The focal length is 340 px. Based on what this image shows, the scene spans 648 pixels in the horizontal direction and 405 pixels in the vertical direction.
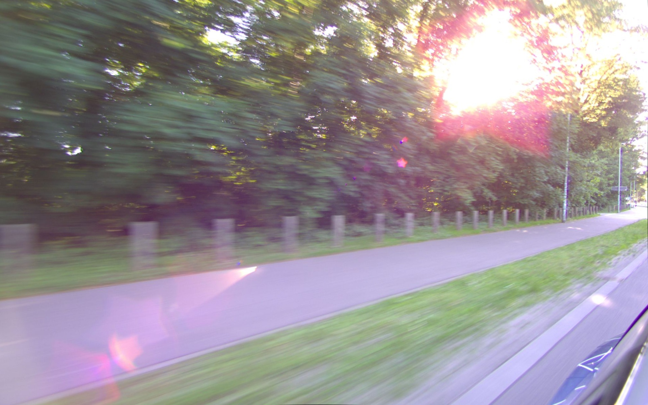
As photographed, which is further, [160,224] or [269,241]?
[269,241]

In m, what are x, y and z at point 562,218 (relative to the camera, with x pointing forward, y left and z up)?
(23.02, -16.69, -1.31)

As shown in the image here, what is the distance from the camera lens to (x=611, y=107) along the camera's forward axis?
84.1ft

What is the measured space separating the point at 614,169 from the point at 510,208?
37.8 meters

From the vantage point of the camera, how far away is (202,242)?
24.6 ft

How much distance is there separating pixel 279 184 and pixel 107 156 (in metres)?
4.43

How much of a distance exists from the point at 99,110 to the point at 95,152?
2612 mm

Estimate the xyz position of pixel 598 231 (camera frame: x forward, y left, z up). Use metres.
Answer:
(15.21, -12.65, -1.44)

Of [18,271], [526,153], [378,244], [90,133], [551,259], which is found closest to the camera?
[18,271]

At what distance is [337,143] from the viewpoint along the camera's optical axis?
9.83m

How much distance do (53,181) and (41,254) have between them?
1.96m

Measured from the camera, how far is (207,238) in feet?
25.6

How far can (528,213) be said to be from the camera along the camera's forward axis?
18799 mm

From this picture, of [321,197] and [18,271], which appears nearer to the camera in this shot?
[18,271]

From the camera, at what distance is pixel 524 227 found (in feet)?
52.8

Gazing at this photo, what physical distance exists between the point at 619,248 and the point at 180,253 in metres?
12.4

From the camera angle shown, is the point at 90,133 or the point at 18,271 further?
the point at 90,133

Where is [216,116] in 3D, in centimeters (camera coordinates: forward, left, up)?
(659, 203, 155)

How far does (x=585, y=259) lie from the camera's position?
825cm

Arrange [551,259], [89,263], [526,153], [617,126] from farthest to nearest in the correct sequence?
[617,126]
[526,153]
[551,259]
[89,263]

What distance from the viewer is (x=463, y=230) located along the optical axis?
1329cm

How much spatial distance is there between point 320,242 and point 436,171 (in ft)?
26.8

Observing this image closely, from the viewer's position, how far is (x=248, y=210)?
363 inches
